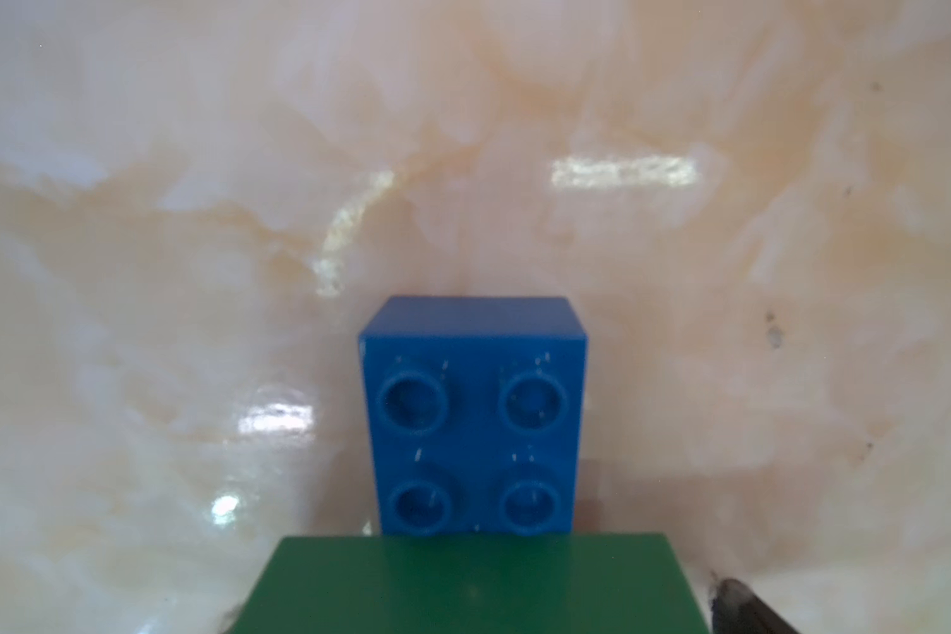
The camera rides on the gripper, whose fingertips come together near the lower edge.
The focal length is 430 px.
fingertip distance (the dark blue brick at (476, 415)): 5.3 cm
